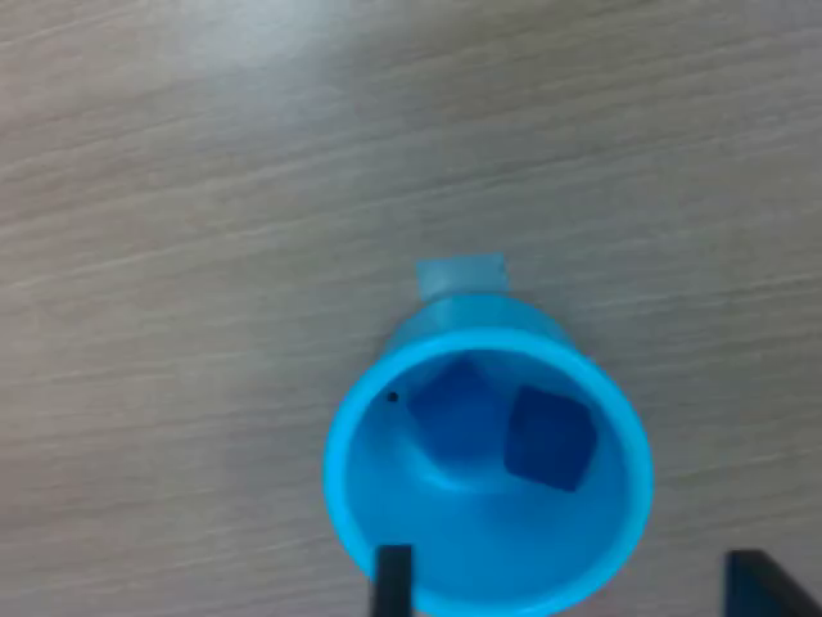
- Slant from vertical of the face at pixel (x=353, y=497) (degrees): 5
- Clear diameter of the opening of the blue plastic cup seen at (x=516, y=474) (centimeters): 9.0
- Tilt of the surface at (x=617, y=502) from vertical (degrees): 4
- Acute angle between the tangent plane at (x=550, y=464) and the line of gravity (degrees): 77
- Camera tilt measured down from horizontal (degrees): 73
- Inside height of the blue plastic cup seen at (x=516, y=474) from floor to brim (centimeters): 7.1
